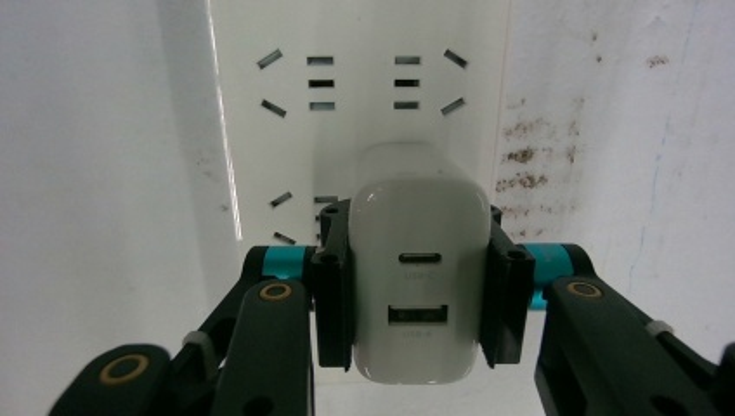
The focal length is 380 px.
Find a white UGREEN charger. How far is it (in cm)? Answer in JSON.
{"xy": [420, 208], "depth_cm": 8.0}
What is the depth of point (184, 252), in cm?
15.4
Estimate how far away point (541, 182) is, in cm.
15.5
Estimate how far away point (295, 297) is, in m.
0.07
